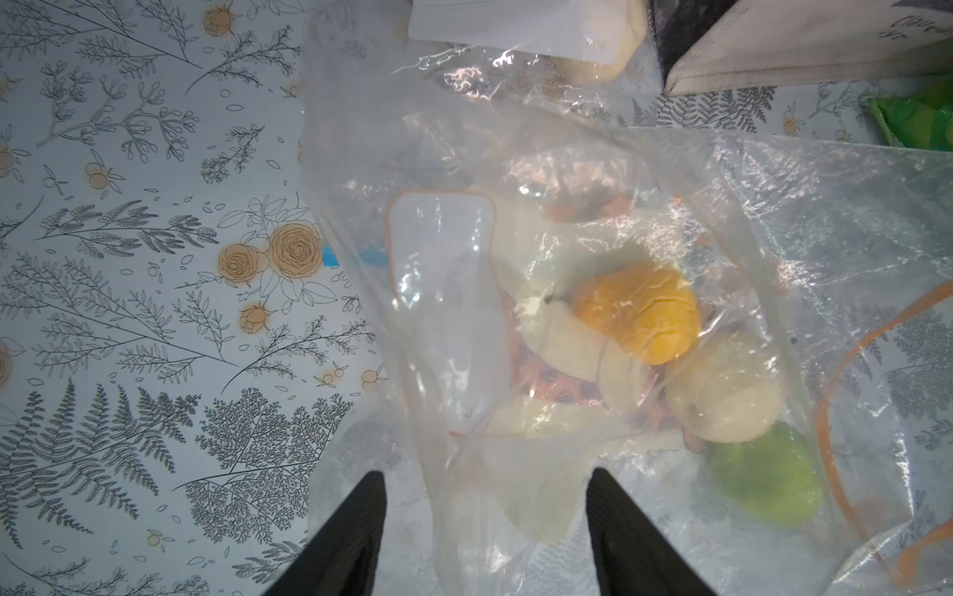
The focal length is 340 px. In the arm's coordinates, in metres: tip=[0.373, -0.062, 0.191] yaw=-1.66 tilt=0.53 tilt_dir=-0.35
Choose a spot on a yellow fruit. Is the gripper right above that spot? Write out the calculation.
Yellow fruit: at (637, 305)
Going straight down, the gripper lands at: (449, 373)
Error right in the image ≈ 0.130 m
Error up in the image ≈ 0.050 m
Image right, in the arm's axes = (cos(yaw), sin(yaw)) = (cos(-1.66), sin(-1.66)) = (-0.089, -0.996)
Image up, in the arm's axes = (-sin(yaw), cos(yaw)) = (0.996, -0.089)
Move = error right * image right + error up * image up = 0.130 * (-0.089, -0.996) + 0.050 * (0.996, -0.089) = (0.038, -0.134) m
Goal = tip + move = (0.373, -0.062) + (0.038, -0.134) = (0.411, -0.196) m
Length of the move = sqrt(0.038^2 + (-0.134)^2) = 0.139 m
Lined up (within 0.02 m)? 0.139 >= 0.02, so no
